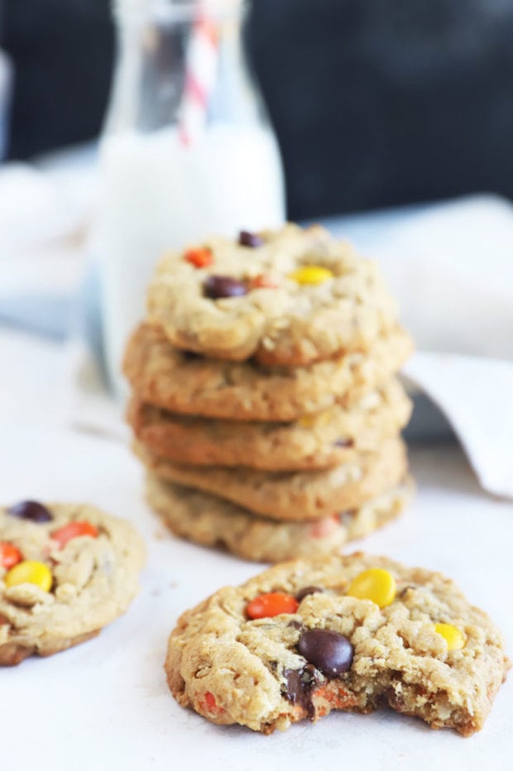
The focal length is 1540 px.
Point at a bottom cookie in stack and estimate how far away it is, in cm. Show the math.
Location: (267, 530)
Opposite edges: (148, 503), (394, 518)
Size in the image = sqrt((394 - 148)^2 + (518 - 503)^2) = 246 px
Physical size ≈ 6.6 cm
Depth = focal length * physical size / size in the image = 1540 * 6.6 / 246 = 41.3 cm
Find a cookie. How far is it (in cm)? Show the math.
Location: (255, 380)
Opposite edges: (128, 378), (399, 368)
Size in the image = sqrt((399 - 128)^2 + (378 - 368)^2) = 271 px
Physical size ≈ 7.0 cm
Depth = focal length * physical size / size in the image = 1540 * 7.0 / 271 = 39.8 cm
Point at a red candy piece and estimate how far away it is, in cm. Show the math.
Location: (271, 605)
Opposite edges: (246, 610), (297, 600)
Size in the image = sqrt((297 - 246)^2 + (610 - 600)^2) = 52 px
Physical size ≈ 1.2 cm
Depth = focal length * physical size / size in the image = 1540 * 1.2 / 52 = 35.5 cm
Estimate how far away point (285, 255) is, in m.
0.426
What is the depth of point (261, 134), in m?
0.491
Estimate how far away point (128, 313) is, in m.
0.493
